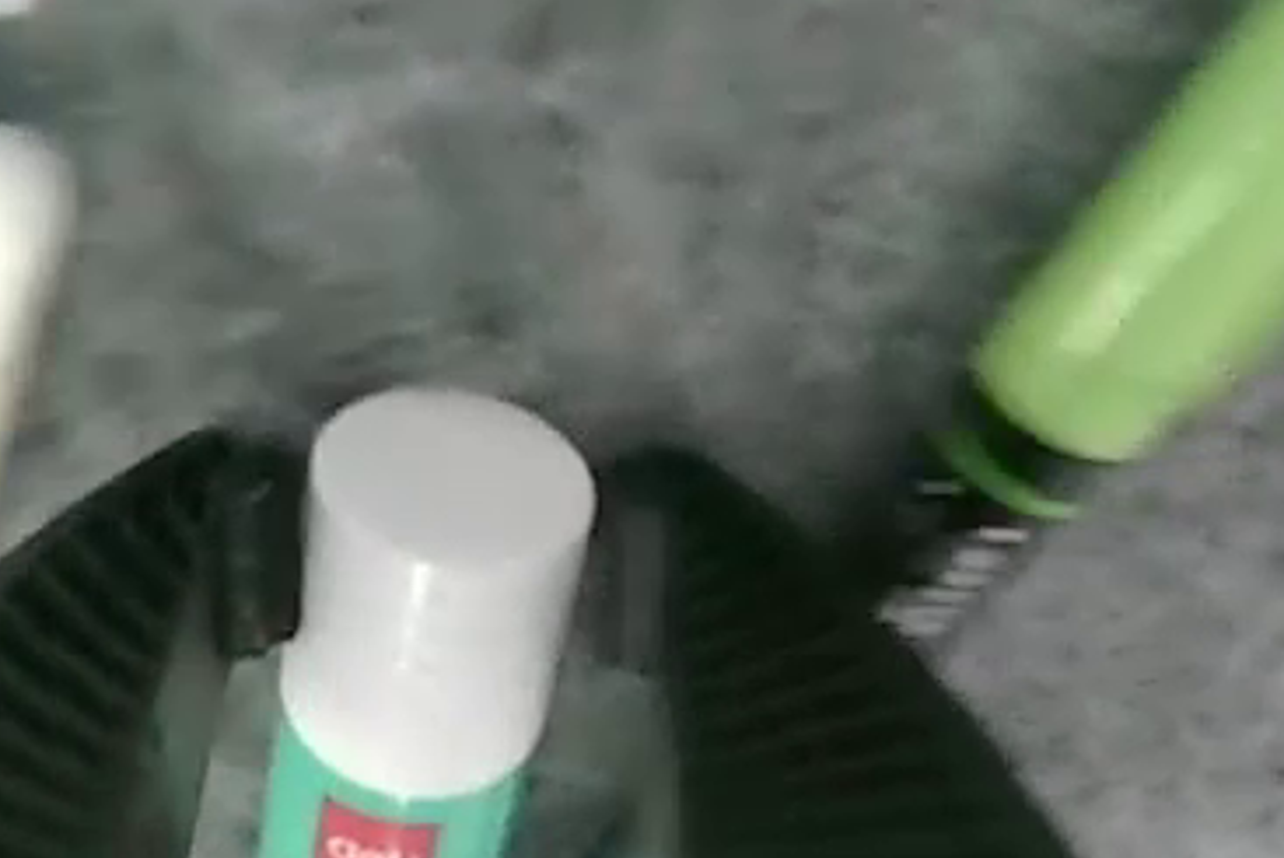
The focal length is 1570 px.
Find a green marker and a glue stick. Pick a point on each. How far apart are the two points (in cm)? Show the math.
Green marker: pixel (1233, 190), depth ≈ 10.1 cm
Glue stick: pixel (407, 737), depth ≈ 11.4 cm
Gap across the image ≈ 6.6 cm
Depth gap = 11.4 − 10.1 = 1.3 cm
Distance = √(gap across the image² + depth gap²) = √(6.6² + 1.3²) = 6.7 cm
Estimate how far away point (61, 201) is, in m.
0.112
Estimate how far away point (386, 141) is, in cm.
11.1
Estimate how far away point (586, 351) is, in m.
0.116
